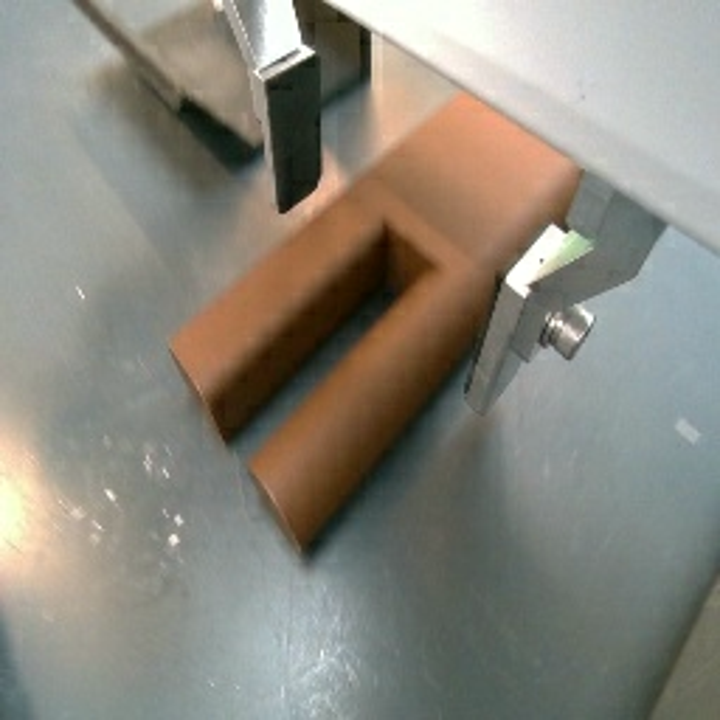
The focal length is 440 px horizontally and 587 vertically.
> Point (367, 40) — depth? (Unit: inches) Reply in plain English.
From where the picture was taken, point (367, 40) is about 8.8 inches away.
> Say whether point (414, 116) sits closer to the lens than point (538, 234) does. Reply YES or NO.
NO
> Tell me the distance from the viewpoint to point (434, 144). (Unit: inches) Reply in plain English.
The z-distance from the camera to point (434, 144) is 6.7 inches.
